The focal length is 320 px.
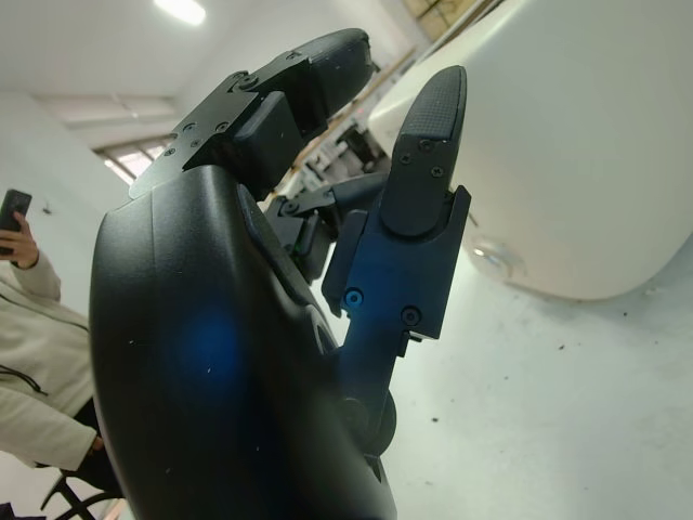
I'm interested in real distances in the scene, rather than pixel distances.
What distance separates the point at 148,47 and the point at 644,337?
4.29m

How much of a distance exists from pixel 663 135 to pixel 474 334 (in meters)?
0.15

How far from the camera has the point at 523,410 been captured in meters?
0.18

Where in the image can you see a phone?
[13, 209]

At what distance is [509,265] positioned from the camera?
0.660ft

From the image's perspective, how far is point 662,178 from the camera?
148mm

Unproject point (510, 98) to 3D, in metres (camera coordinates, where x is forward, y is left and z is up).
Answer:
(0.134, -0.072, 0.064)

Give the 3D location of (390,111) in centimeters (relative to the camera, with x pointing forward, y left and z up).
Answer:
(18.1, -2.9, 7.9)

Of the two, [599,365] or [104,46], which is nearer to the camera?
[599,365]

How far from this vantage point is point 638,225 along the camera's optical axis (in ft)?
0.51

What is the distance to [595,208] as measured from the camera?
154 mm

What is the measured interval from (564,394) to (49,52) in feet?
12.81

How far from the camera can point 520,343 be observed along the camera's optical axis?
0.675 ft

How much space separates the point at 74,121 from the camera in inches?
123.44

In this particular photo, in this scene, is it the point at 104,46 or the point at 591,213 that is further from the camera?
the point at 104,46

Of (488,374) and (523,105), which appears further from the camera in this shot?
(488,374)

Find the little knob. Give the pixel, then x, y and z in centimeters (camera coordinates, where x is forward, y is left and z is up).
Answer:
(493, 255), at (20.4, -9.8, -0.2)

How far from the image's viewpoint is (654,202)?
15.2 centimetres

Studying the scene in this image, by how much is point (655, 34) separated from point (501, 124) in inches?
2.71

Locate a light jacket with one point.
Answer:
(33, 369)
